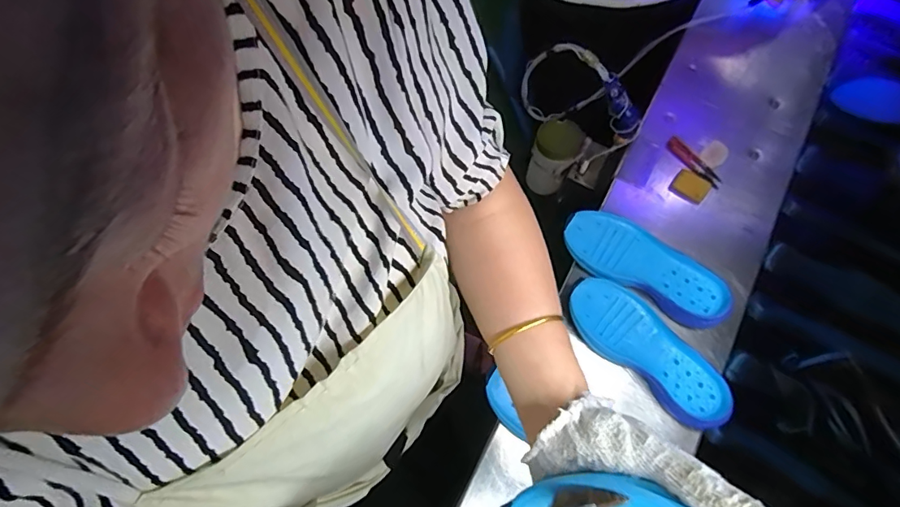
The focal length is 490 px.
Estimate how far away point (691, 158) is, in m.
0.751
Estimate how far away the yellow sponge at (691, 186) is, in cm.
74.3
